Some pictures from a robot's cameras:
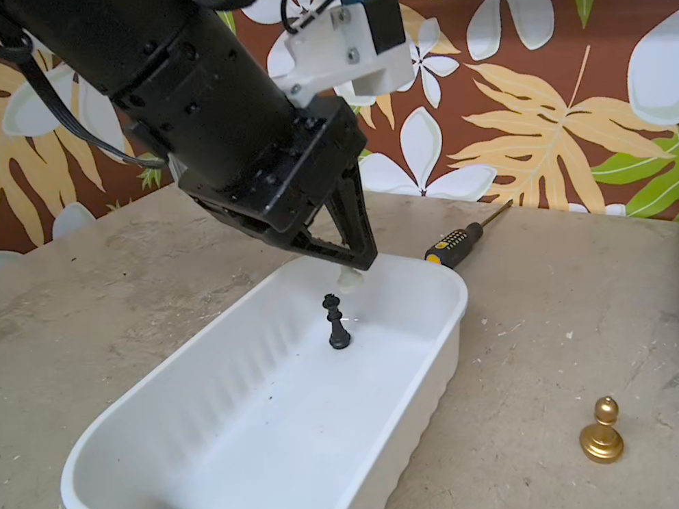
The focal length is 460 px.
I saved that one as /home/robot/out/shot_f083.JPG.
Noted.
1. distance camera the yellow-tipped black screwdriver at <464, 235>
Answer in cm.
Approx. 46.9 cm
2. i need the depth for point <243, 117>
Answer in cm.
Approx. 21.7 cm
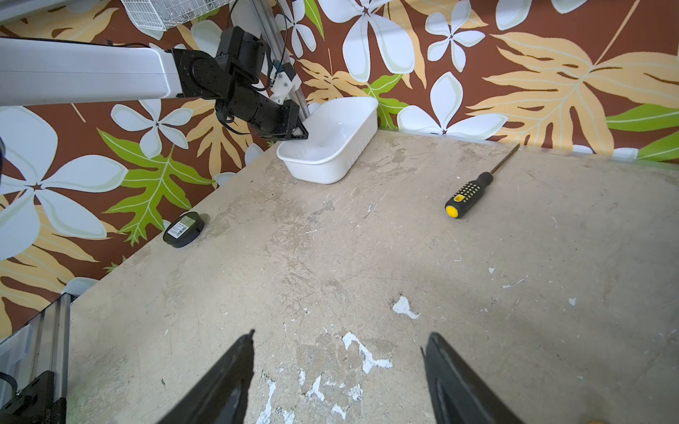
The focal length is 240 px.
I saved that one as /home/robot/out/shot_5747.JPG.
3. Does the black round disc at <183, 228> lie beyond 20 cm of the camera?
Yes
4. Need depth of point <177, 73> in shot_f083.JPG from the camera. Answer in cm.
Approx. 19.8 cm
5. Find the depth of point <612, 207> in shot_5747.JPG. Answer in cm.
Approx. 28.7 cm
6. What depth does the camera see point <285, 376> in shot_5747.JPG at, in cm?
Approx. 27.0 cm
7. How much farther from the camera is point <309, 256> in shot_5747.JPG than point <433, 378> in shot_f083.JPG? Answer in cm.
10.1 cm
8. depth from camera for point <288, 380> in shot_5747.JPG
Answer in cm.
Approx. 26.6 cm
